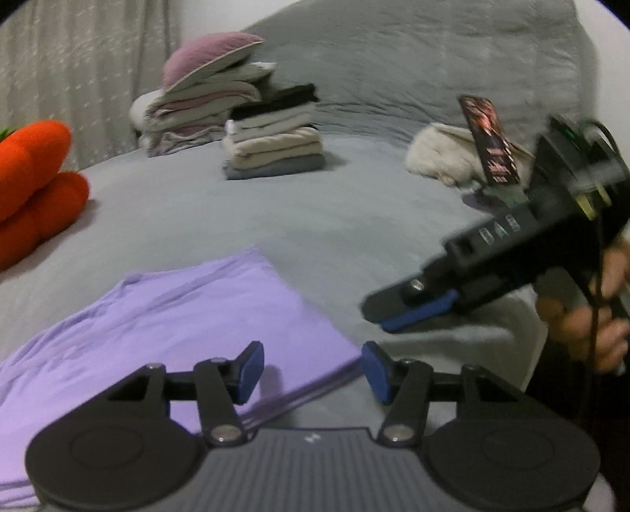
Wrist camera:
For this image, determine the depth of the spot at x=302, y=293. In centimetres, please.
24.2 cm from the camera.
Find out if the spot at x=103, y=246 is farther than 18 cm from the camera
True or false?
True.
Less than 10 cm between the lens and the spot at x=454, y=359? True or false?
False.
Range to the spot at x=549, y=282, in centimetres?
The spot at x=549, y=282 sits about 13.1 cm away.
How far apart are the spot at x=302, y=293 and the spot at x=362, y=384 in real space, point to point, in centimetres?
roughly 9.7 cm
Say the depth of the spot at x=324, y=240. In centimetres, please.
About 31.9 cm.
